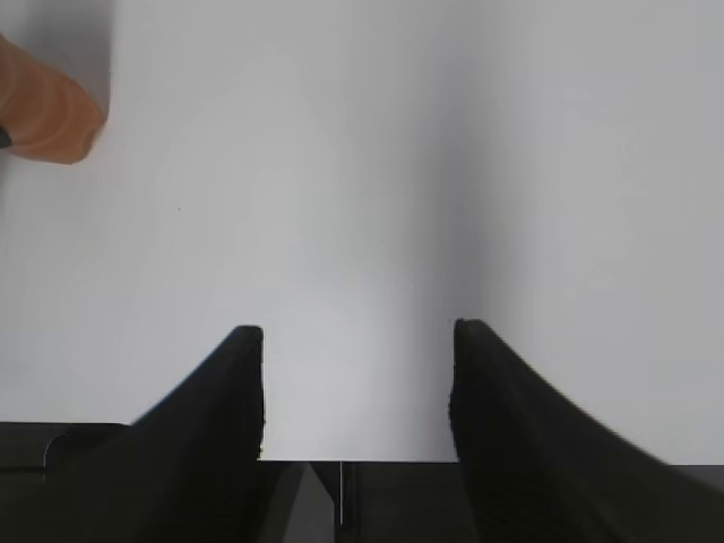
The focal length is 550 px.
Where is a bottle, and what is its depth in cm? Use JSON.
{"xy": [45, 108], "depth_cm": 32.0}
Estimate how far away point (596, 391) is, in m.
0.378
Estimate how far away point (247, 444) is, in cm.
10.5
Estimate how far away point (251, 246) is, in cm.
38.1
